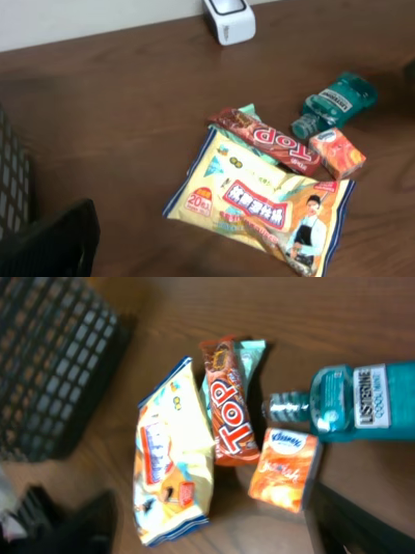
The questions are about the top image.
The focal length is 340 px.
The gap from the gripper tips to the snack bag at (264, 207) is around 35.1 centimetres.
